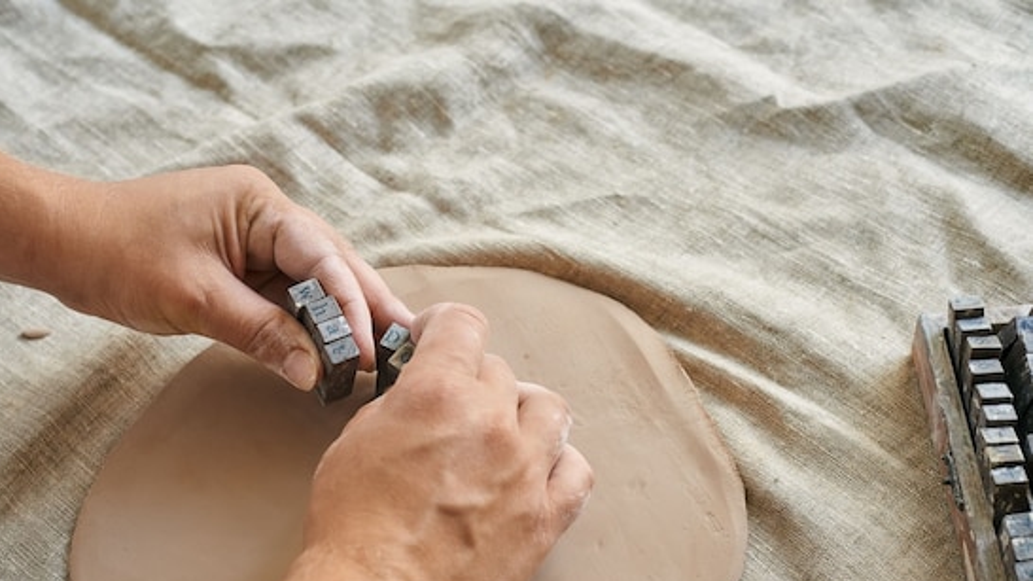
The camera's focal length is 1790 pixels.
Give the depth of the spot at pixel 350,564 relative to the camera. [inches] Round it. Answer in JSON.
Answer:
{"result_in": 17}
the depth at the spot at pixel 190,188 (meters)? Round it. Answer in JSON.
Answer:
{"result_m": 0.50}
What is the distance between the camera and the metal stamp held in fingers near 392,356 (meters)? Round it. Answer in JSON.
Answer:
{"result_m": 0.48}
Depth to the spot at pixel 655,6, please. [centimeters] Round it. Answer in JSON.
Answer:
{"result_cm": 63}
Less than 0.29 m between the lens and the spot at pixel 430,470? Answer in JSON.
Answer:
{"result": false}
